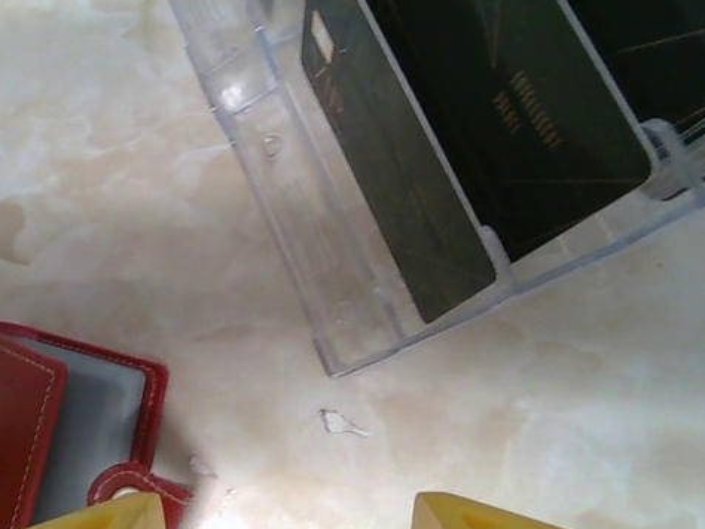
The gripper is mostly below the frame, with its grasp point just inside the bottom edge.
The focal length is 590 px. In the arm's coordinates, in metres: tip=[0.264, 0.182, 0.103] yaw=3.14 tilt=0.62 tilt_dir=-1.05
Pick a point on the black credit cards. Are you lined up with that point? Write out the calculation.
Black credit cards: pixel (507, 101)
Spot straight below the gripper: (388, 435)
Error right in the image ≈ 0.036 m
Error up in the image ≈ 0.071 m
Image right, in the arm's axes = (cos(yaw), sin(yaw)) = (cos(3.14), sin(3.14)) = (-1.000, 0.002)
Image up, in the arm's axes = (-sin(yaw), cos(yaw)) = (-0.002, -1.000)
Move = error right · image right + error up · image up = 0.036 · (-1.000, 0.002) + 0.071 · (-0.002, -1.000) = (-0.036, -0.071) m
Goal = tip + move = (0.264, 0.182) + (-0.036, -0.071) = (0.228, 0.111) m
Length of the move = √((-0.036)² + (-0.071)²) = 0.080 m
Lined up (within 0.02 m)? 0.080 ≥ 0.02, so no
